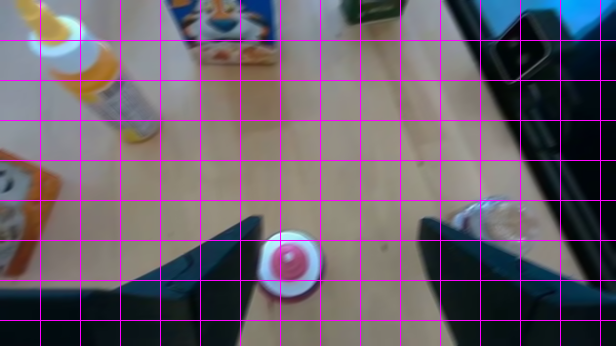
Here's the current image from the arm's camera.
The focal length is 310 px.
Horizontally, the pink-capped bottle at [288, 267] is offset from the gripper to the left.
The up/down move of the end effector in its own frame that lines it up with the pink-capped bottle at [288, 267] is 2.3 centimeters down.
